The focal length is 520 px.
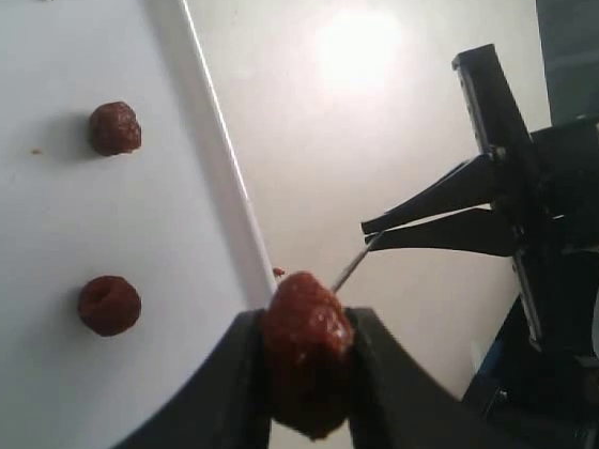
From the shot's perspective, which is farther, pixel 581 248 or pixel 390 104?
pixel 390 104

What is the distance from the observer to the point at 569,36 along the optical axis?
7.118ft

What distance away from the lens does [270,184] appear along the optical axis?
1.131 ft

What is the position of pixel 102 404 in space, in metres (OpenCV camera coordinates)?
(-0.094, 0.086, 0.256)

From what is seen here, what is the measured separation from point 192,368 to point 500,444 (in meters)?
0.250

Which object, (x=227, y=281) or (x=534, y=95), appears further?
(x=534, y=95)

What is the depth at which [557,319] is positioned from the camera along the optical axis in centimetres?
24.9

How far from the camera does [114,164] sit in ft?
0.838

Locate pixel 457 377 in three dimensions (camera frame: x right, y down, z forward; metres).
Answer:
(0.168, 0.164, 0.572)

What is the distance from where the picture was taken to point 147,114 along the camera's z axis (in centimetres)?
26.9

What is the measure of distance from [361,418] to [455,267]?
48.8 cm

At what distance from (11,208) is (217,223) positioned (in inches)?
4.44

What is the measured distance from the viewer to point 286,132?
13.98 inches

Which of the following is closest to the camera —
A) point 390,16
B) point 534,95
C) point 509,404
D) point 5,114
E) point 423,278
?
point 5,114

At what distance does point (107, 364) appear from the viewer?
0.842 ft

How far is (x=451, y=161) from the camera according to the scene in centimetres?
55.3

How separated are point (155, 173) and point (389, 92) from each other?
255 millimetres

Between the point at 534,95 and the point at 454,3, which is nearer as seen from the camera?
the point at 454,3

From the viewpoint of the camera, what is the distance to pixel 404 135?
0.479m

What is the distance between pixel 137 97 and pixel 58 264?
90mm

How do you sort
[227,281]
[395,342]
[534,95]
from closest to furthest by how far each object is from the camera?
1. [395,342]
2. [227,281]
3. [534,95]

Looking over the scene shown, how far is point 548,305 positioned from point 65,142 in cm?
23.3

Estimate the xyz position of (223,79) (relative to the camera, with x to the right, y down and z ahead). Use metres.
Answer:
(-0.045, -0.086, 0.311)
